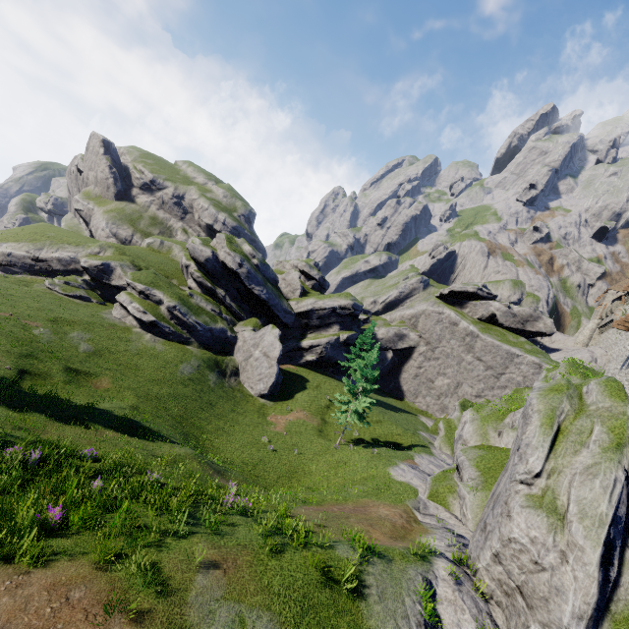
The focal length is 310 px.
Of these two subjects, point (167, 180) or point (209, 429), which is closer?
point (209, 429)

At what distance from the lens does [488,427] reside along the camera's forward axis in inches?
996

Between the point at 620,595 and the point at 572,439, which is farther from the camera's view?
the point at 572,439

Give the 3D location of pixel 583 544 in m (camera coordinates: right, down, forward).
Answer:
(7.85, 6.73, 9.19)

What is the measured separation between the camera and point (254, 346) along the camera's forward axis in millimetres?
41625

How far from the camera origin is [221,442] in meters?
27.6

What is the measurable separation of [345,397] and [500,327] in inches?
1446

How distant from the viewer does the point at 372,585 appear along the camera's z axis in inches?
376

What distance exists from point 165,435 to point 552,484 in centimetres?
2228

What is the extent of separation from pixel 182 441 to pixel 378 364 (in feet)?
129

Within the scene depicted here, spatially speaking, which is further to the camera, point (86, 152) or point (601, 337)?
point (86, 152)

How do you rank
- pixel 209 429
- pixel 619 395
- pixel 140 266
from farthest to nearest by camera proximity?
1. pixel 140 266
2. pixel 209 429
3. pixel 619 395

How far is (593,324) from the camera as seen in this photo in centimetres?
5750

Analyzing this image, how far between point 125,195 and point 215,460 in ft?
207

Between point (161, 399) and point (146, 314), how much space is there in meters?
12.4

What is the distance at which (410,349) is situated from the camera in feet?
188

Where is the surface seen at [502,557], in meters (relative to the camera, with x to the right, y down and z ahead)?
(6.30, 8.14, 10.52)

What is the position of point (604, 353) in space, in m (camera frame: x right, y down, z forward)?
(42.30, 5.65, 45.81)

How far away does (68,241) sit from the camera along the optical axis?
149 feet

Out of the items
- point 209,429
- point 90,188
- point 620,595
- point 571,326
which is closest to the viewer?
point 620,595

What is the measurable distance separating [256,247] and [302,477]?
179 feet

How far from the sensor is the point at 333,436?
3453 centimetres

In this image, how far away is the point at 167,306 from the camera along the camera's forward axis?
38062mm
